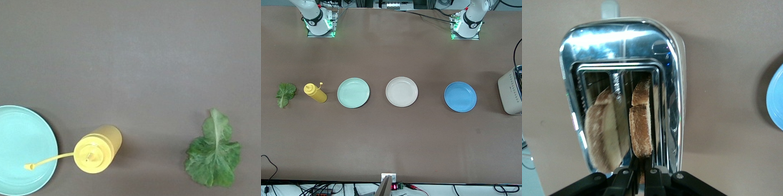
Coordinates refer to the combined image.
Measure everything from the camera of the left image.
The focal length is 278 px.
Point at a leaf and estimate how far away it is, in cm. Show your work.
Location: (213, 154)
Edge pixels: (204, 185), (225, 115)
Apparent span = √((225 − 204)² + (185 − 115)²) = 73 px
True span ≈ 16.1 cm
Depth = focal length × true span / apparent span = 278 × 16.1 / 73 = 61.3 cm
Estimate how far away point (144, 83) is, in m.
0.595
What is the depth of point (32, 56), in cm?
59.4
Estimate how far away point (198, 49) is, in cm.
58.5
